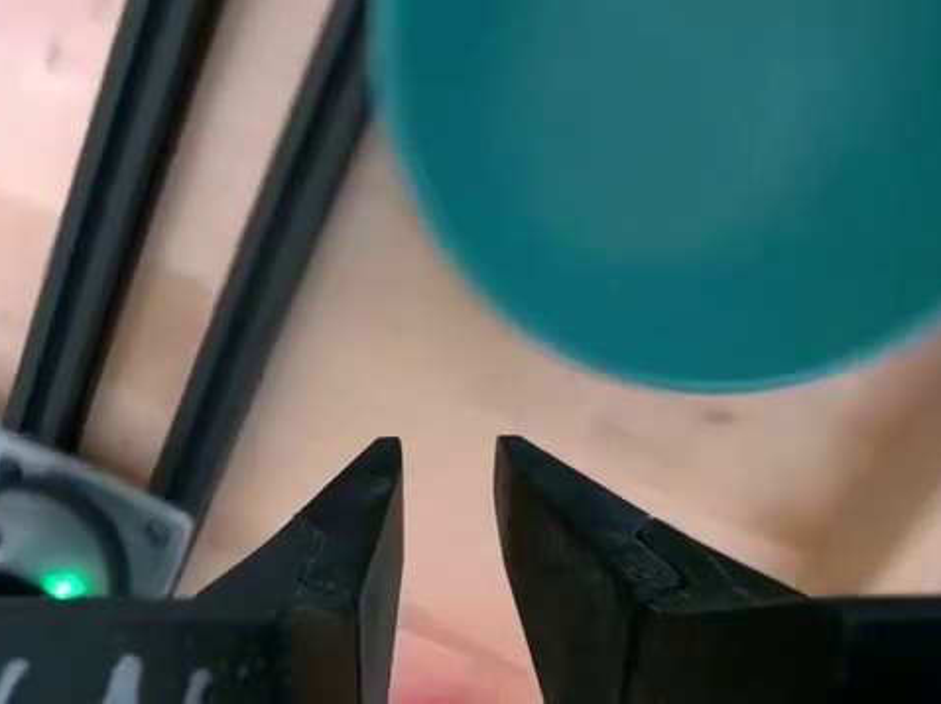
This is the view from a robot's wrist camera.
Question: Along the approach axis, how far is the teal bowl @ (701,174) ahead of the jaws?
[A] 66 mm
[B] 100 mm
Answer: B

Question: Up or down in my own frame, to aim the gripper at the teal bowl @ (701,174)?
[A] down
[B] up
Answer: B

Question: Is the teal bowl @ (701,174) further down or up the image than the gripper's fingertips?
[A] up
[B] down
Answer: A

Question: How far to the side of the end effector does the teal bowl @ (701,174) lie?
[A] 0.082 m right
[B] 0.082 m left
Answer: A

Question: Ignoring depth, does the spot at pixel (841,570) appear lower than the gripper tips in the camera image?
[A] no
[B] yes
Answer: B

